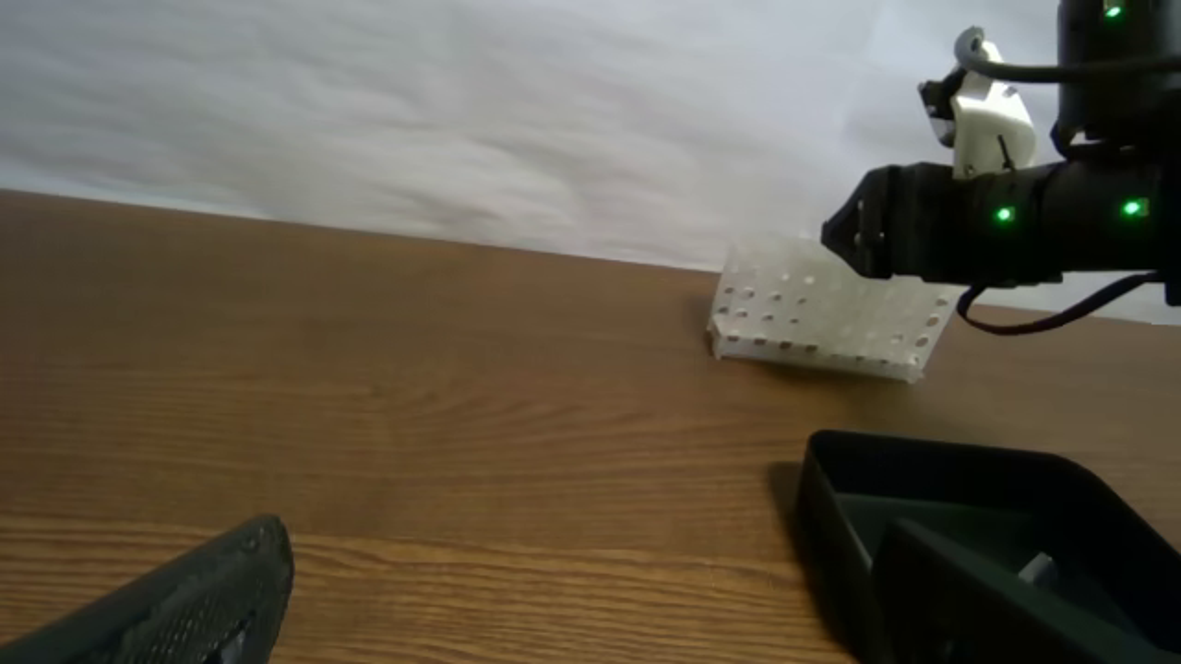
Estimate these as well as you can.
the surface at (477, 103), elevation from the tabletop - 142 mm
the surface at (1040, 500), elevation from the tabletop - 17 mm
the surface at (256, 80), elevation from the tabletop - 135 mm
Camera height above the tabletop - 254 mm
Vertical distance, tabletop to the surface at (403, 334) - 0 mm
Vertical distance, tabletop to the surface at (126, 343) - 0 mm
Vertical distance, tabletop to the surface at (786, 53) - 224 mm
